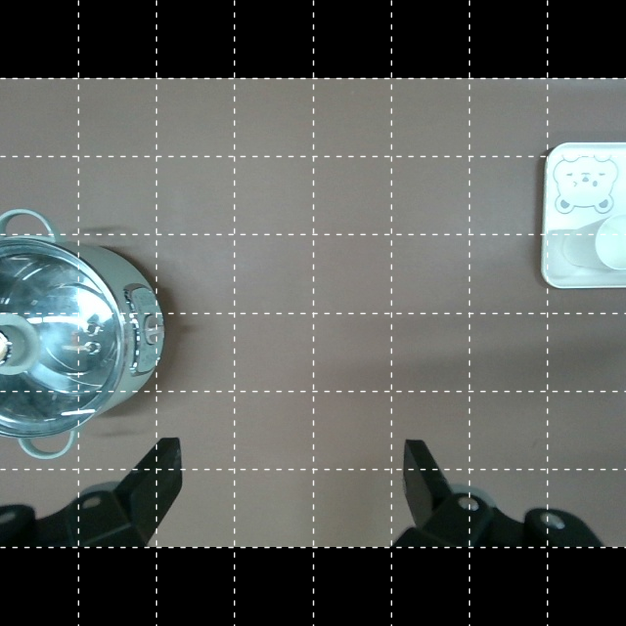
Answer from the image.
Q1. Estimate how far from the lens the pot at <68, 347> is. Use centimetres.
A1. It's 53.0 cm away.

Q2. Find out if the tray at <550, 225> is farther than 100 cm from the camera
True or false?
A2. false

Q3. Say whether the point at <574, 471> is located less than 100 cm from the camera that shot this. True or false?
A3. true

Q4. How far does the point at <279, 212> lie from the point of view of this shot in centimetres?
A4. Its depth is about 57.8 cm.

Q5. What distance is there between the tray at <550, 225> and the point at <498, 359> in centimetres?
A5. Around 22.6 cm, point to point.

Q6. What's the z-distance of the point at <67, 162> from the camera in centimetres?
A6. Its depth is about 56.2 cm.

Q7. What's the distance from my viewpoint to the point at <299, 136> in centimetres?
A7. About 56.9 cm.

